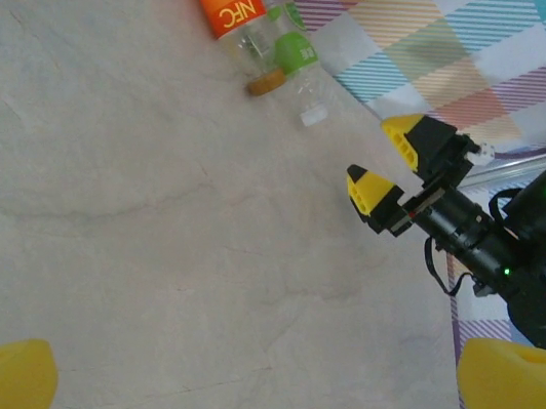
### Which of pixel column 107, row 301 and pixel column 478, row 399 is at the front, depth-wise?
pixel column 478, row 399

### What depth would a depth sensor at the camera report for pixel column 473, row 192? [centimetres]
87.6 centimeters

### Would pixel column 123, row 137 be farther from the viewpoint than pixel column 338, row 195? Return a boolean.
false

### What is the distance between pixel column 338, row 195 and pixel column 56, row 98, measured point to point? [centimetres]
36.8 centimeters

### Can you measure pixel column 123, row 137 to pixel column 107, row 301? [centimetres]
13.2 centimeters

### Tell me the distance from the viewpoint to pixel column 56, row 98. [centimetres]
29.2 centimeters

